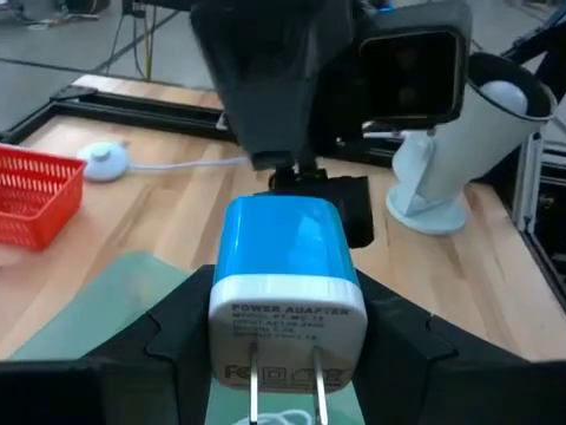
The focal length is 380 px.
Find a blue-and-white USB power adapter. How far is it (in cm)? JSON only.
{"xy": [285, 278], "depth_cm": 7.3}
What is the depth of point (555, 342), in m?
0.38
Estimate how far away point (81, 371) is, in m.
0.04
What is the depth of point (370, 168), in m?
0.59
